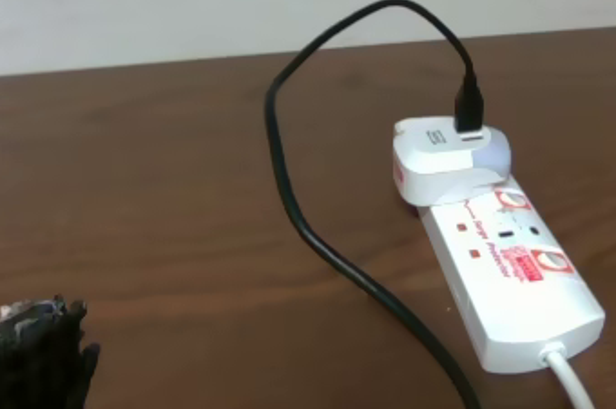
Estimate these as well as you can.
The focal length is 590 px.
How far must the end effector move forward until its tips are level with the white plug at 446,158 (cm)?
23.5 centimeters
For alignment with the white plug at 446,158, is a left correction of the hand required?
no
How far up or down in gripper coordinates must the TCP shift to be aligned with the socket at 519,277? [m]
0.113 meters down
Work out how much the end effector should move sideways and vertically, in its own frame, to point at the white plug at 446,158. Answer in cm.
4.5 centimeters to the right, 8.0 centimeters down
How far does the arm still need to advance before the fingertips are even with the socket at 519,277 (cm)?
16.7 centimeters
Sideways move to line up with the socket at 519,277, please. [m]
0.075 meters to the right
